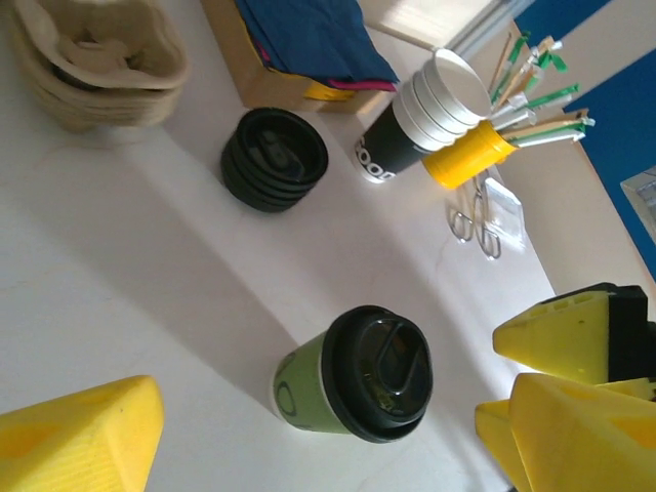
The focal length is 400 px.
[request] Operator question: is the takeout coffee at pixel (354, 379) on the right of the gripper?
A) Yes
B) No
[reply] A)
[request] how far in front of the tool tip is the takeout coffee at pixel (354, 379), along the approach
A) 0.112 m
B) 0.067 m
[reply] A)
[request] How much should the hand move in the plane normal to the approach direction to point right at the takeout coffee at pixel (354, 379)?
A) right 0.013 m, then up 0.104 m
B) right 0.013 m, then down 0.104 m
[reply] B)
